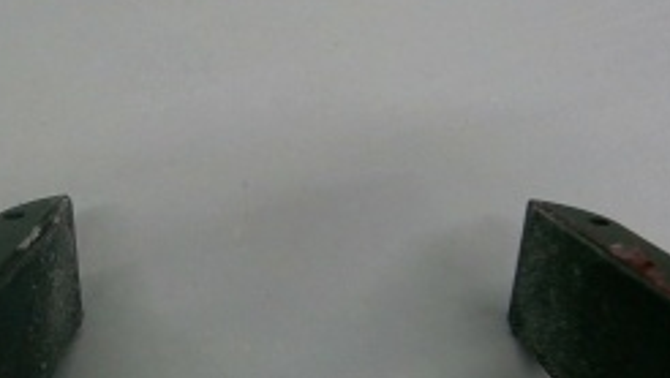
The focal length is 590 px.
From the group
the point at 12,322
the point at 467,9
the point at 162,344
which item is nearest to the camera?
the point at 12,322

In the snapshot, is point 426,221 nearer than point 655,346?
No

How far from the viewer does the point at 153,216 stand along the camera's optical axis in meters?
0.114

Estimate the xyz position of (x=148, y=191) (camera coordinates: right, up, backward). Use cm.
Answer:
(-3.8, -0.1, -11.6)

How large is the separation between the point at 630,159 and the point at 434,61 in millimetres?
46

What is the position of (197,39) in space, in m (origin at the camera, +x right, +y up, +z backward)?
(-0.033, 0.035, -0.137)

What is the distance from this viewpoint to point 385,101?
0.135 metres

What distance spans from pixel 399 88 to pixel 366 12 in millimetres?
24

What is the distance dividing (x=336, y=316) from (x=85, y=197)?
5.5 centimetres

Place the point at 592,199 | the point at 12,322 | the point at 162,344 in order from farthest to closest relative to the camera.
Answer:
the point at 592,199 → the point at 162,344 → the point at 12,322

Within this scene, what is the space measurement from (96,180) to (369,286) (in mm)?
59

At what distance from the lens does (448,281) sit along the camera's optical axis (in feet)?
0.381

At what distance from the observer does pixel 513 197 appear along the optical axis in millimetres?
127

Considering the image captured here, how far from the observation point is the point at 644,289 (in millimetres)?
74

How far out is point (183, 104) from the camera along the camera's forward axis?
12.7 centimetres

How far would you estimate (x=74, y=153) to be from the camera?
0.118m

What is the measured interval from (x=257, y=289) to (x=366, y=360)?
0.076ft

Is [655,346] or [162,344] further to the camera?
[162,344]

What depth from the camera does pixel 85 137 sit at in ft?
0.395

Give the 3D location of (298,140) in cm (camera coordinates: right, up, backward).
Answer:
(-0.8, 1.0, -12.7)

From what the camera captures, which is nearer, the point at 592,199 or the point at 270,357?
the point at 270,357

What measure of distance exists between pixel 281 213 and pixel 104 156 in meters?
0.039

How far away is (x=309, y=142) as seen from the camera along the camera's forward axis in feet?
0.417
